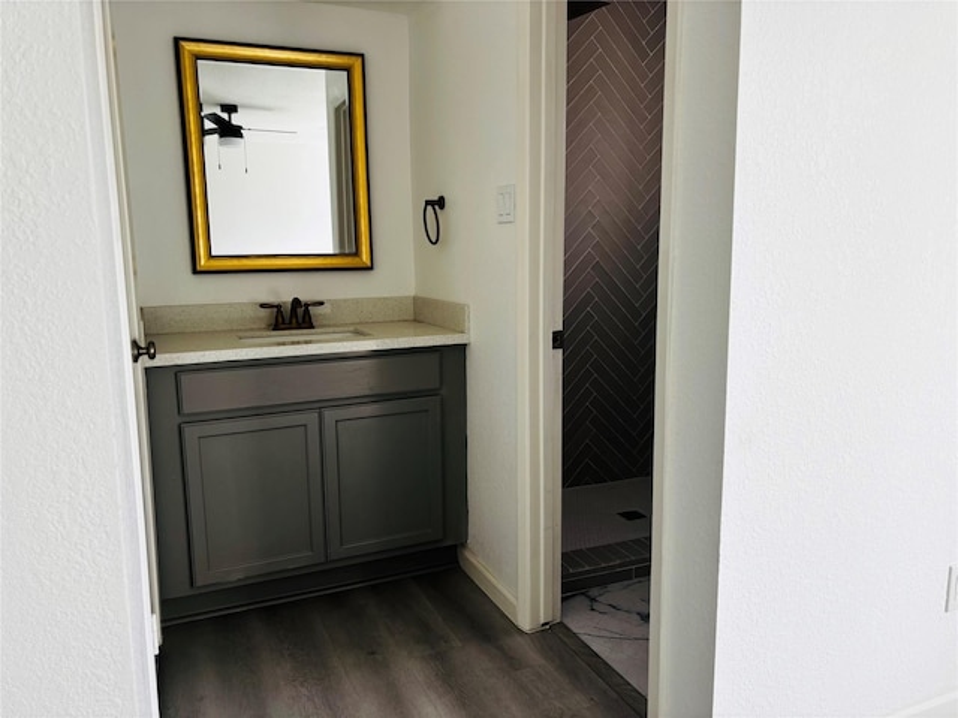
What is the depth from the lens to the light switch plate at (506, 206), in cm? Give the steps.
Edges: (505, 184), (505, 223)
Actual span parallel to the image plane ~ 11.7 cm
Apparent span = 223 - 184 = 39 px
Focal length ~ 750 px
Depth = focal length * actual span / apparent span = 750 * 11.7 / 39 = 225.0 cm
